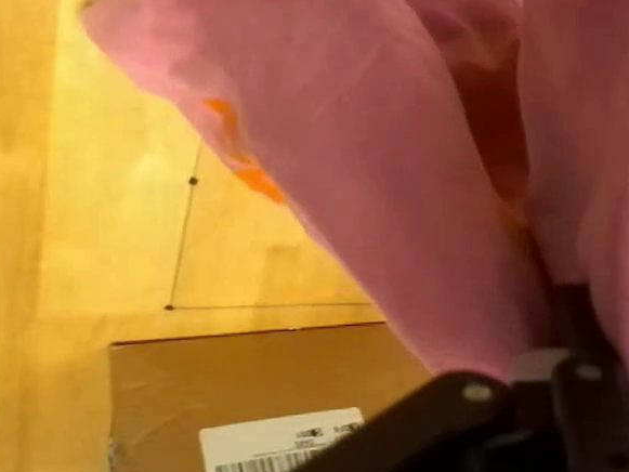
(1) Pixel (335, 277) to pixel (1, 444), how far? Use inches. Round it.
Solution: Looks like 10 inches.
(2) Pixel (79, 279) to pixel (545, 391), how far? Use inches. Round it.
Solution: Looks like 17 inches.
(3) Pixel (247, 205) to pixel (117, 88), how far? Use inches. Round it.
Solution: Looks like 4 inches.
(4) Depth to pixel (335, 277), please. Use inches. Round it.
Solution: Somewhere near 22 inches.
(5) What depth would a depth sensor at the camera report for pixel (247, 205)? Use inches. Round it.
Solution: The depth is 20 inches.
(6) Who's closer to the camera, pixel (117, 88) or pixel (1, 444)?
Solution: Pixel (117, 88), it seems.
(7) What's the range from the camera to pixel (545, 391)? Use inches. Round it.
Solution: Approximately 5 inches.
